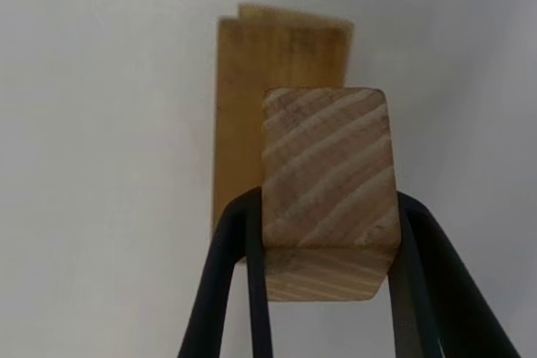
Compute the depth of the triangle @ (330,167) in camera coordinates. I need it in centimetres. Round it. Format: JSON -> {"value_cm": 11}
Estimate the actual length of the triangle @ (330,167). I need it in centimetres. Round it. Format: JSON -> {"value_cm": 4}
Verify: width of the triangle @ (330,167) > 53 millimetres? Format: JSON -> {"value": false}
